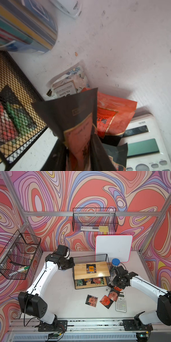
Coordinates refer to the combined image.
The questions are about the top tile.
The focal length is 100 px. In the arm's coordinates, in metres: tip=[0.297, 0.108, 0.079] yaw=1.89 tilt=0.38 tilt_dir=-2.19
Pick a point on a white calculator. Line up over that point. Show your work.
White calculator: at (144, 141)
Where the gripper would land: (90, 111)
Error right in the image ~ 0.081 m
Error up in the image ~ -0.030 m
Image right, in the arm's axes = (cos(yaw), sin(yaw)) = (cos(1.89), sin(1.89)) = (-0.314, 0.949)
Image up, in the arm's axes = (-sin(yaw), cos(yaw)) = (-0.949, -0.314)
Move = error right * image right + error up * image up = 0.081 * (-0.314, 0.949) + (-0.030) * (-0.949, -0.314) = (0.003, 0.086) m
Target = tip + move = (0.297, 0.108) + (0.003, 0.086) = (0.300, 0.194) m
Length of the move = sqrt(0.003**2 + 0.086**2) = 0.086 m
Lined up before the move (within 0.02 m)? 0.086 >= 0.02, so no
